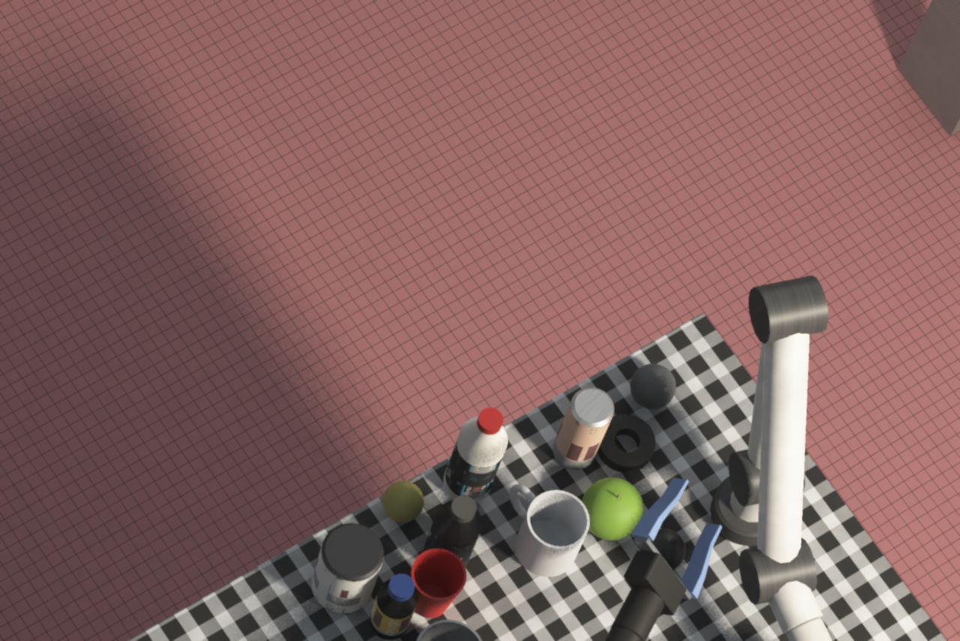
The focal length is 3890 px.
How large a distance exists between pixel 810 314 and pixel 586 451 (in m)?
0.397

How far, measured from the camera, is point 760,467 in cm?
455.7

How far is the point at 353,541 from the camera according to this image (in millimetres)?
4575

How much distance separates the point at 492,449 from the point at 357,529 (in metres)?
0.188

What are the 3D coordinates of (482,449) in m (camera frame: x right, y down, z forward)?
(0.003, 0.153, 4.615)

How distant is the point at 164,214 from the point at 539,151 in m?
0.595

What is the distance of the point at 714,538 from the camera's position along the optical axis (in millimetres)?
4522

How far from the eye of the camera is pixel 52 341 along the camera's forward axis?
18.824 feet

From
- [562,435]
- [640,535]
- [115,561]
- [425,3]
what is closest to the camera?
[640,535]

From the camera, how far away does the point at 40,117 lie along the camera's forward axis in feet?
19.354

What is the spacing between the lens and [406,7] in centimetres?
608.5

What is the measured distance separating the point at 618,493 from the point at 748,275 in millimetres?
1332

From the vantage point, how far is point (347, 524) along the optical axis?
458.6 centimetres

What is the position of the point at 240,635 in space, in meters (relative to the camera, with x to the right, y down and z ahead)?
(-0.285, 0.374, 4.620)

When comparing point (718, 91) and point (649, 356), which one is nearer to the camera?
point (649, 356)

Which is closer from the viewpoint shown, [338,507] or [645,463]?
[645,463]

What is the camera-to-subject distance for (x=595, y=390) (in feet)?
15.371

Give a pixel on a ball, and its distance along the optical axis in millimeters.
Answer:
[403, 501], 4676 millimeters
